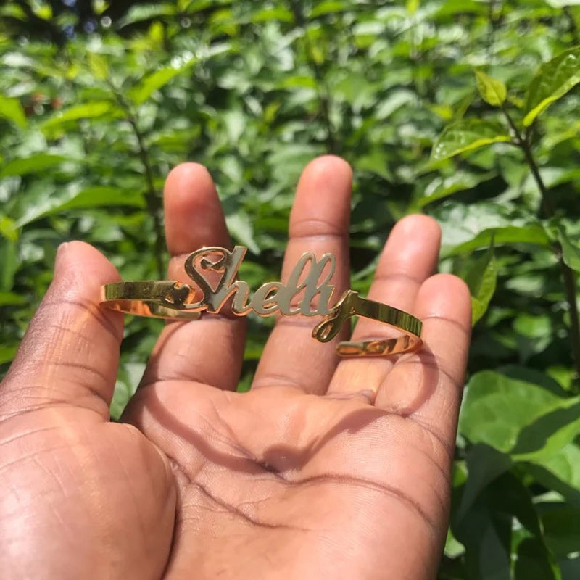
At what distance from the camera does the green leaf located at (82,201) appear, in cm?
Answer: It's 50.6 cm away.
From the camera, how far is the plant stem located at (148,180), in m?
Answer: The plant stem located at (148,180) sits about 0.527 m away.
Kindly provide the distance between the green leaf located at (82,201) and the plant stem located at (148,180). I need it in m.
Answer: About 0.039 m.
